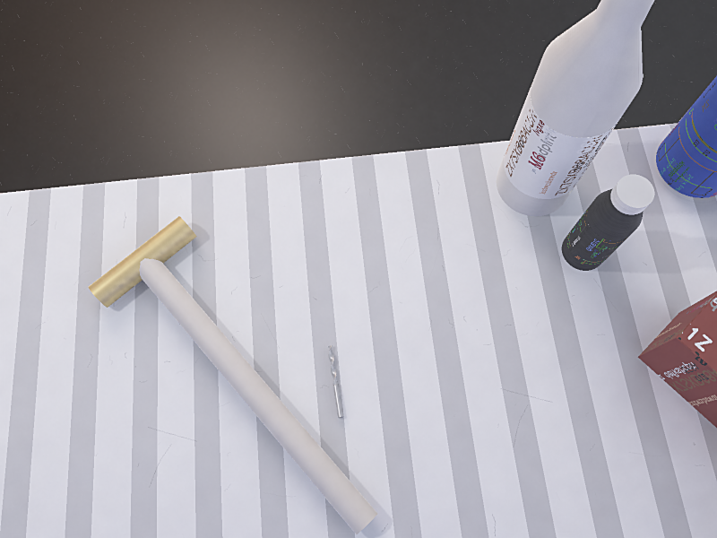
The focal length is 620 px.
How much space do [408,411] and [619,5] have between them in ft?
1.205

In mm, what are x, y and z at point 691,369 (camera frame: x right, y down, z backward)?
(282, 85, -522)

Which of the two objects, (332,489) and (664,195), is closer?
(332,489)

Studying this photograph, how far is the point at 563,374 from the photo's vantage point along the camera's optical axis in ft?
1.892

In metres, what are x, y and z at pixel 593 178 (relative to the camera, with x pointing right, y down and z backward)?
(0.246, -0.094, -0.644)

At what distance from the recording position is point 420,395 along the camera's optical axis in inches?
22.56

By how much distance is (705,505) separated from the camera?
0.536m

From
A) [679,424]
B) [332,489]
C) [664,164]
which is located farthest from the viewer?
[664,164]

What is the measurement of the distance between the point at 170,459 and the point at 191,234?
214 millimetres

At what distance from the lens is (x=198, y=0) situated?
5.235 feet

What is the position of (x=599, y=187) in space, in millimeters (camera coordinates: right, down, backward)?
(250, -84, -641)

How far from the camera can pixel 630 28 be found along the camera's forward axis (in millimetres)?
406

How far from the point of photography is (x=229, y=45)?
154.5 centimetres

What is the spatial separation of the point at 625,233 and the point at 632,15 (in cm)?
19.1

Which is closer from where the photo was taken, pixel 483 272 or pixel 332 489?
pixel 332 489

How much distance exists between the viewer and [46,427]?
571 millimetres

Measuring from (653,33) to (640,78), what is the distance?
127.2 cm

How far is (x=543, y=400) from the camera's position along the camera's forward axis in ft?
1.867

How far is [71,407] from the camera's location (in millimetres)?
577

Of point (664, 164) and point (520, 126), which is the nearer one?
point (520, 126)

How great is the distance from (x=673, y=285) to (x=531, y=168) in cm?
19.3

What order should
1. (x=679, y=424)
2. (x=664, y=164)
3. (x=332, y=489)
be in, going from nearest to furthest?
(x=332, y=489)
(x=679, y=424)
(x=664, y=164)

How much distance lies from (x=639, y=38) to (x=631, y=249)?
0.251m
